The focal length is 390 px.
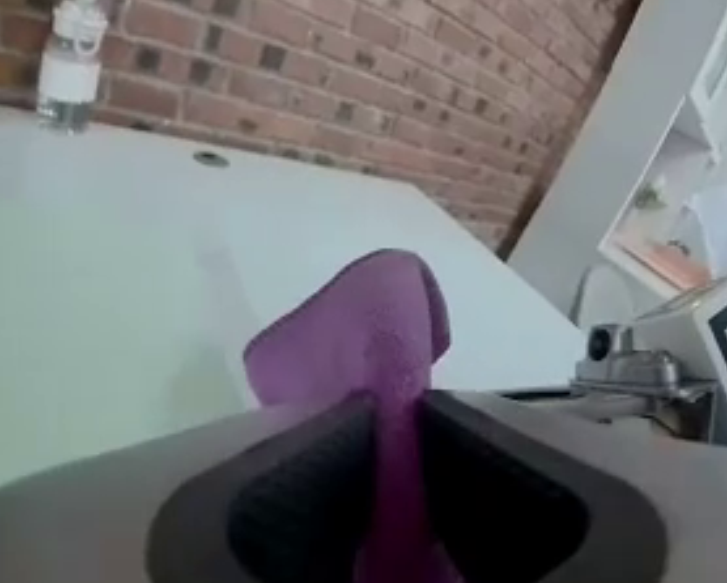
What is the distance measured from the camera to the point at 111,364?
0.863ft

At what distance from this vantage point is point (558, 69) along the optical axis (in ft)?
3.035

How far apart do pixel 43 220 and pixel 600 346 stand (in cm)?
46.9

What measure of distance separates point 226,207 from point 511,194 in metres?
0.985

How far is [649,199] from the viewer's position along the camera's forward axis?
1.368m

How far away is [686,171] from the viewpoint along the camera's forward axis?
131.5cm

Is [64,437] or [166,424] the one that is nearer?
[64,437]

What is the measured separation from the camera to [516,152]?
3.523ft

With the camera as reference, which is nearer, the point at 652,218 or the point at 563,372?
the point at 563,372

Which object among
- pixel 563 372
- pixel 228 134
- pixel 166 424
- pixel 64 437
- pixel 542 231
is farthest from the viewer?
pixel 542 231

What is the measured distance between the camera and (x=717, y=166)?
1342 mm

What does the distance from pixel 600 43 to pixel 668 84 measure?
26.4cm

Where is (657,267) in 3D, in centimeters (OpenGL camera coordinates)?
(96.7, 3.7, -112.0)

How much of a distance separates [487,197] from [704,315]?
1069 mm

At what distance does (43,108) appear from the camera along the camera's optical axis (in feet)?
1.381

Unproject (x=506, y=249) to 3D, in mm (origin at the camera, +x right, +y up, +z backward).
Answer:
(524, 142, -1396)

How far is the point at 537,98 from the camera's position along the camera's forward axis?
96.1 cm

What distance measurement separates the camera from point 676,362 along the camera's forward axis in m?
0.155

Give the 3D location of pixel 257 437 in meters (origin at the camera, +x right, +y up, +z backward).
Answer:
(-0.024, -0.034, -0.090)

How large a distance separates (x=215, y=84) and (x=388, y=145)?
1.311ft

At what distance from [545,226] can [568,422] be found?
4.059 feet

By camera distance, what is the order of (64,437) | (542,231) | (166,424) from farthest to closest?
1. (542,231)
2. (166,424)
3. (64,437)

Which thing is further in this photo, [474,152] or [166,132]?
[474,152]
